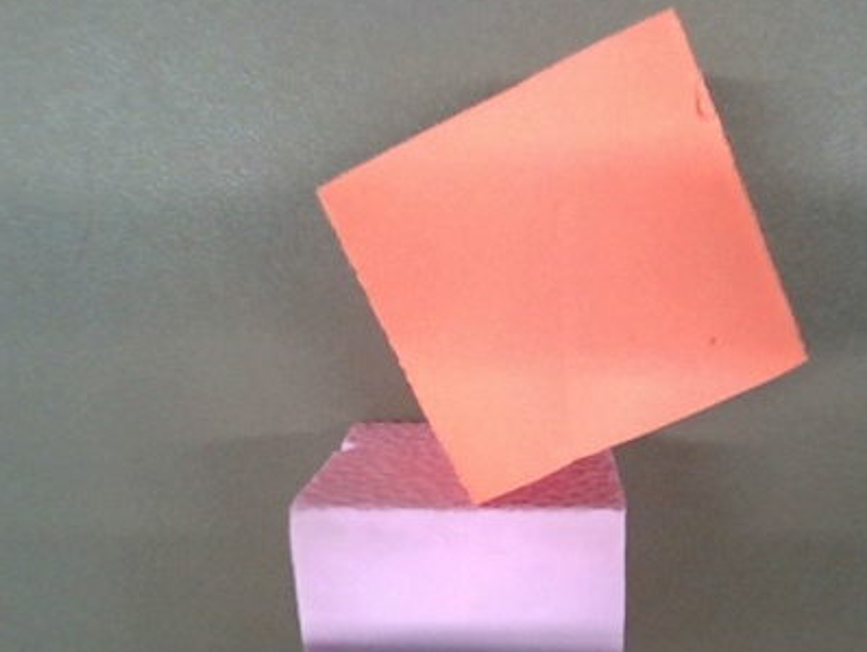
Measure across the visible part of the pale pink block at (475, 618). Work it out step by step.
Actual size ≈ 5.7 cm
Edge pixels: (302, 616), (625, 620)
Size in the image = √((625 − 302)² + (620 − 616)²) = 323 px
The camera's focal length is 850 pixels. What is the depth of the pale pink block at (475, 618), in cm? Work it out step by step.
Depth = focal length × actual size / size in the image = 850 × 5.7 / 323 = 15.0 cm
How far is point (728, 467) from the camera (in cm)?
20.5
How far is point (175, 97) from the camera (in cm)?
18.7
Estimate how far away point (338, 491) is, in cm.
15.3
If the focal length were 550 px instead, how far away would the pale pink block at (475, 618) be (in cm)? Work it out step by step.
Depth = focal length × actual size / size in the image = 550 × 5.7 / 323 = 9.7 cm
